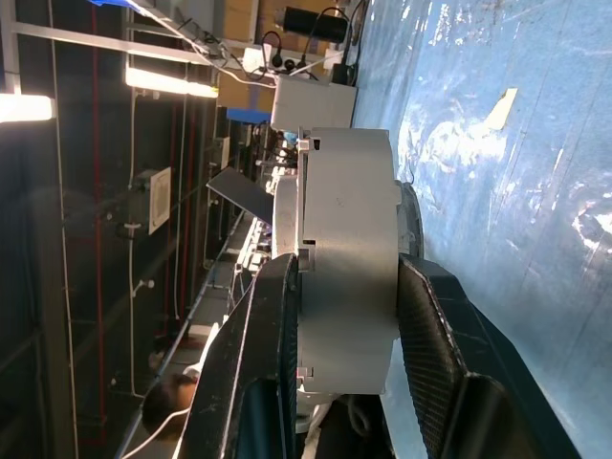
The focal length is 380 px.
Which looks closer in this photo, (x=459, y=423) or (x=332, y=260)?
(x=459, y=423)

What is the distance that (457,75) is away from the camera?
27.6cm

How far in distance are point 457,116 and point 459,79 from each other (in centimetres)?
2.9

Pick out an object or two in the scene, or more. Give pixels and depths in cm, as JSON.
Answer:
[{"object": "small pale scrap", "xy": [498, 109], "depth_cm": 21.3}]

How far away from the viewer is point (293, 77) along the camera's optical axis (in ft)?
2.650

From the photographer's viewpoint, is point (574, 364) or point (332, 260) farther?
point (574, 364)

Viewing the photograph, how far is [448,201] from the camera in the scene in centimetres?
26.6

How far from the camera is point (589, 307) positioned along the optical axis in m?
0.134

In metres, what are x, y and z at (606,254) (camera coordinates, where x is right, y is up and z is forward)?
(0.108, -0.009, 0.130)

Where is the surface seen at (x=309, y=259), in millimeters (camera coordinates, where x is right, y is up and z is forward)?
(2, -7, 91)

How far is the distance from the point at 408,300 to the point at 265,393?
3.9 centimetres

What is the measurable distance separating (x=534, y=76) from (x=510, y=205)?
6.4cm

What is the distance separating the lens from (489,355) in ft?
0.203

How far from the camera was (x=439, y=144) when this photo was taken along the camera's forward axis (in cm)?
29.3

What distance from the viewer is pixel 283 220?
0.112 metres

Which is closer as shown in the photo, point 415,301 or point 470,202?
point 415,301

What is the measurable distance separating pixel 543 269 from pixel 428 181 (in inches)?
6.15

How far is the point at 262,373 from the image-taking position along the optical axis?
0.061 meters
